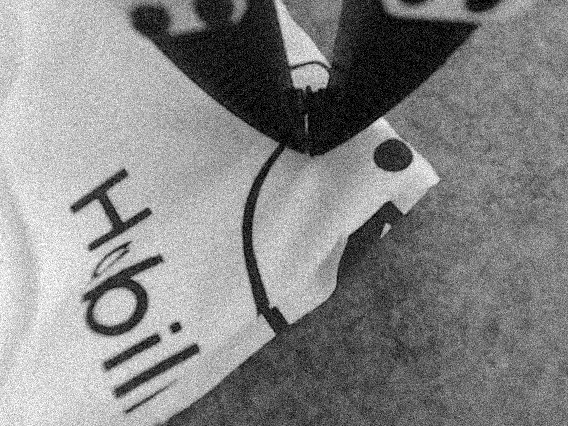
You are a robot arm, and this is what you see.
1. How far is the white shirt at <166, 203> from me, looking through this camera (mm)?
About 120mm.
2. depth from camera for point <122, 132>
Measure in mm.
Somewhere near 126mm.
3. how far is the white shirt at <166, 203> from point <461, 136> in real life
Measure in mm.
Close to 100mm.
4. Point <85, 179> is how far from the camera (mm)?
Close to 122mm.
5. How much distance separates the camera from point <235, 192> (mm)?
Point <235, 192> sits about 121mm away.
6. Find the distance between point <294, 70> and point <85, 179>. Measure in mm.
Looks like 73mm.
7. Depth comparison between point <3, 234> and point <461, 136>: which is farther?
Farther: point <461, 136>
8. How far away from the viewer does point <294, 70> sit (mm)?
Estimated at 131mm.
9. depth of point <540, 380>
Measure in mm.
The camera is 118mm from point <540, 380>.
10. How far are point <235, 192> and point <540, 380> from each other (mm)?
They're about 105mm apart.
